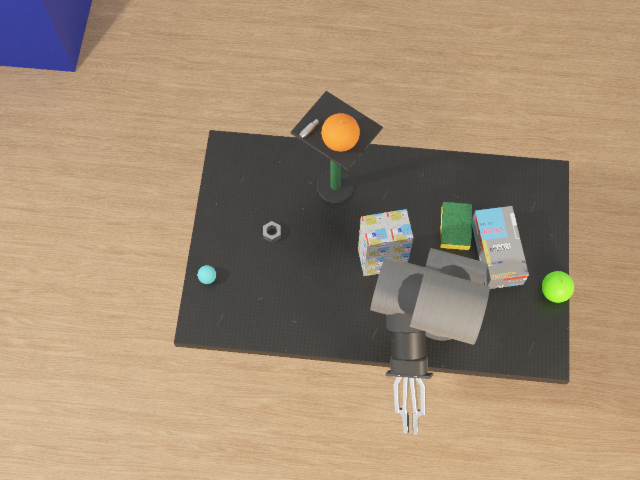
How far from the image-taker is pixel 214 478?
8.782 feet

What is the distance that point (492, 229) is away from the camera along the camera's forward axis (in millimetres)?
1955

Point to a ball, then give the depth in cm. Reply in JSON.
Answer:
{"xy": [206, 274], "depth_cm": 194.5}

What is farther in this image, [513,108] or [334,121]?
[513,108]

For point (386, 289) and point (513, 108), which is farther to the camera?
point (513, 108)

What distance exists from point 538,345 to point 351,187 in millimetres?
538

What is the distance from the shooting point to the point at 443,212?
200.7cm

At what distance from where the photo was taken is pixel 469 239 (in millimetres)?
1982

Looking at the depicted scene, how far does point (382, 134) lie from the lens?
10.218 ft

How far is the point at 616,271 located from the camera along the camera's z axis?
291.8cm

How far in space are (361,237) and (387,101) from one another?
53.66 inches

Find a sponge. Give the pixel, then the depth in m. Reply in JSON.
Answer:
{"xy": [456, 225], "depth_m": 1.995}

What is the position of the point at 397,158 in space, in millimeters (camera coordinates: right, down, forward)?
(179, -188, 2092)

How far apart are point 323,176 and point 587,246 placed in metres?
1.247

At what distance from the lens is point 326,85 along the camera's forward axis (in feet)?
10.468

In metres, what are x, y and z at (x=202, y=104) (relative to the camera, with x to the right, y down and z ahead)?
(-0.411, -0.474, 3.164)

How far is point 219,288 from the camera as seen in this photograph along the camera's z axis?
6.475ft

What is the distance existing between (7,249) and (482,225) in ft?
5.579

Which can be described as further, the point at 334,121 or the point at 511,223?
the point at 511,223
